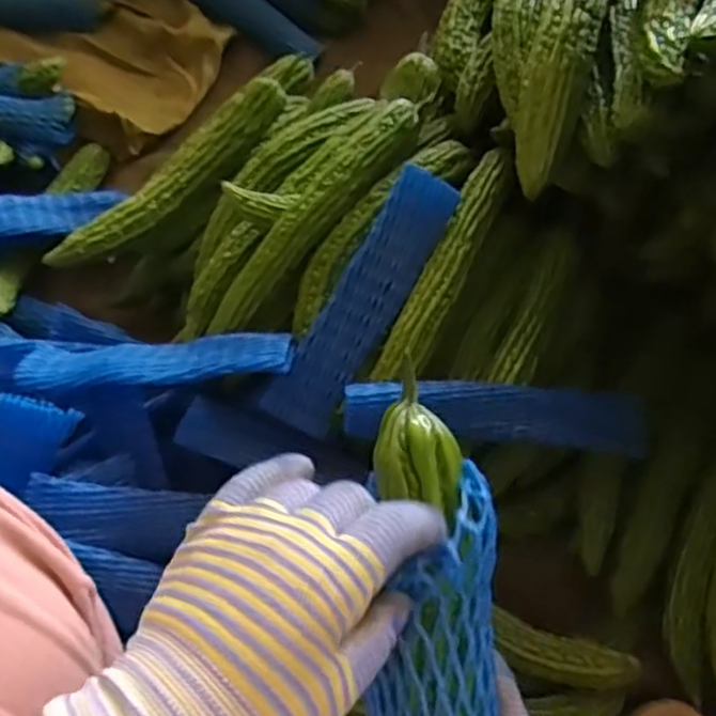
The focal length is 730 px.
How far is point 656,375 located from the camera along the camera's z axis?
2.248 feet

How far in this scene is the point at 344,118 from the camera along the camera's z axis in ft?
2.364

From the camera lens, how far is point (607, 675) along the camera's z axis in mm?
561

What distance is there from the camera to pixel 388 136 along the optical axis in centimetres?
63.3

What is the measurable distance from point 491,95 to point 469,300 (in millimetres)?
197

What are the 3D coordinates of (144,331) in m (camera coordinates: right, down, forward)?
(-0.231, -0.028, 0.788)

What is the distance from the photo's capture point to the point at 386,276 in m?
0.600

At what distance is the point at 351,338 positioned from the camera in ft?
1.955

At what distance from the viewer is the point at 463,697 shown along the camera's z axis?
1.021 feet

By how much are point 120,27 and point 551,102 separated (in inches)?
27.00

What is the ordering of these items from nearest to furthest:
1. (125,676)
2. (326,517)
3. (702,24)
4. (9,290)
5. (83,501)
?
1. (125,676)
2. (326,517)
3. (702,24)
4. (83,501)
5. (9,290)

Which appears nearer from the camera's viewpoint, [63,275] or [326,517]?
[326,517]

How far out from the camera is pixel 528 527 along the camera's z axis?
0.659 m

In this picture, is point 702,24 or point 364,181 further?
point 364,181

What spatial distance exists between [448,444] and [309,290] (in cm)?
30.7

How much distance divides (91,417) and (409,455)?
0.400 metres

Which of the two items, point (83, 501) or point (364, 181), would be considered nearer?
point (83, 501)

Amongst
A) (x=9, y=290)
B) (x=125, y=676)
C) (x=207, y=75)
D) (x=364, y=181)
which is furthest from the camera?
(x=207, y=75)

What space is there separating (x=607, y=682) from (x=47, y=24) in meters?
1.038

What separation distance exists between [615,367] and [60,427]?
49.3 cm

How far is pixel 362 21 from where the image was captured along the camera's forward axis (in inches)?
37.80

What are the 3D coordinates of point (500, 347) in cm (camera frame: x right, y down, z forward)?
(12.0, -0.9, 61.3)

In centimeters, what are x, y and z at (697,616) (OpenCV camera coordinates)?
(27.9, 21.2, 59.8)
